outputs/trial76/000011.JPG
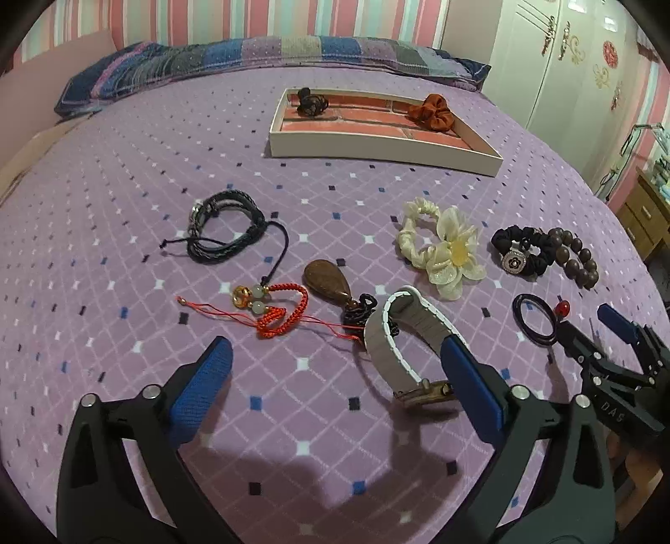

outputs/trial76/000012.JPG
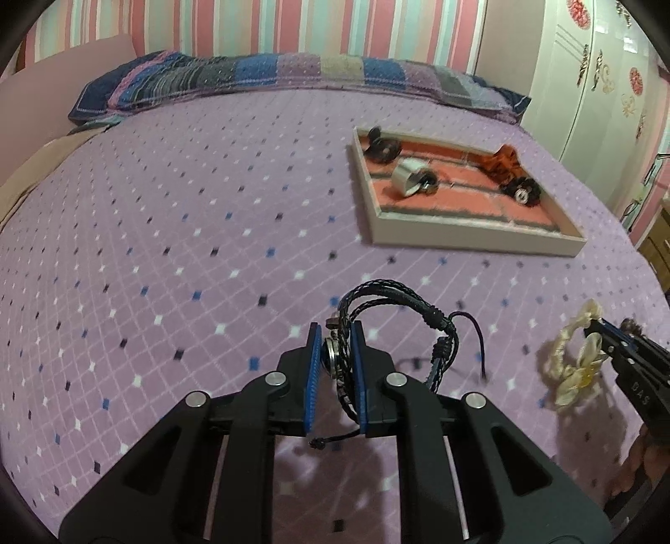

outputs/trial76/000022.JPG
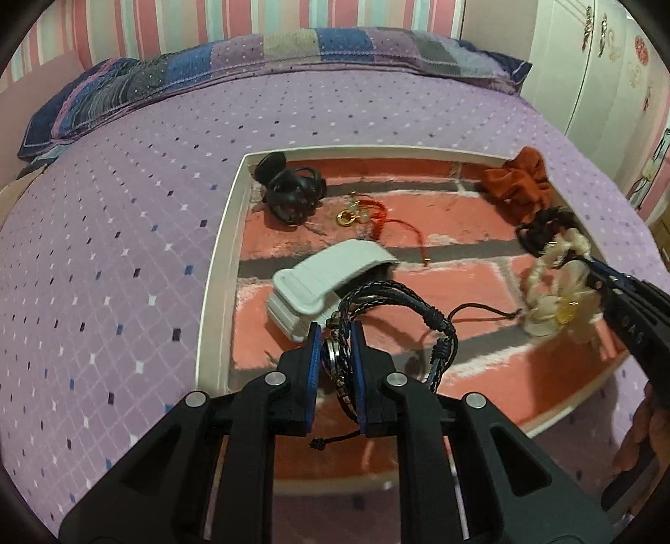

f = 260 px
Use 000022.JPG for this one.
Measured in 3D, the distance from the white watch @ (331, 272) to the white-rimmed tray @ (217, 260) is seven centimetres.
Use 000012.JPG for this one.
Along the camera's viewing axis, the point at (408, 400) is seven centimetres out.
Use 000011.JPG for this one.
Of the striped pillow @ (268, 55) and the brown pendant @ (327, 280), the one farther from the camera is the striped pillow.
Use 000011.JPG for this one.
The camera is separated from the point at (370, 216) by twenty-three centimetres.
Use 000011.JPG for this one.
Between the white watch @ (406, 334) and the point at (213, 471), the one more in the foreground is the point at (213, 471).
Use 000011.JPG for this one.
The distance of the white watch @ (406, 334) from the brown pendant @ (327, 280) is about six centimetres.
